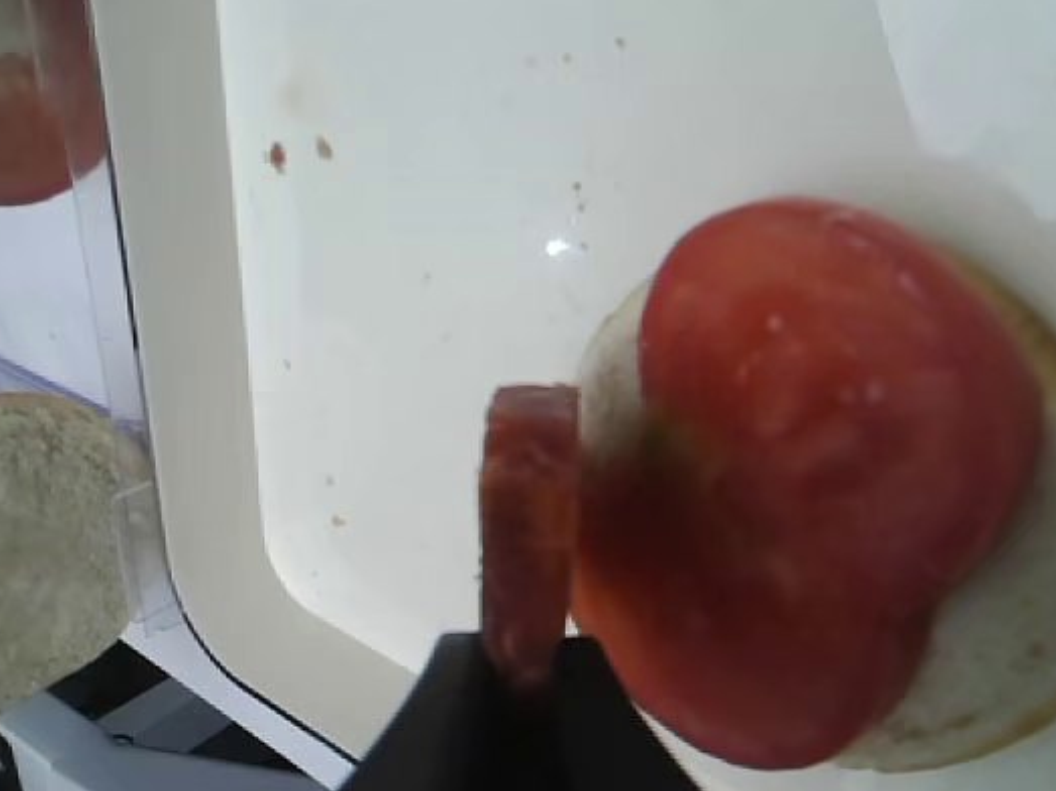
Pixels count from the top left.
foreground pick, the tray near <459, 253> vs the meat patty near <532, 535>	meat patty
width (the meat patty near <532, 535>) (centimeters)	1
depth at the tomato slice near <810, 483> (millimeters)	134
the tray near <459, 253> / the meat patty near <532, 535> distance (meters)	0.09
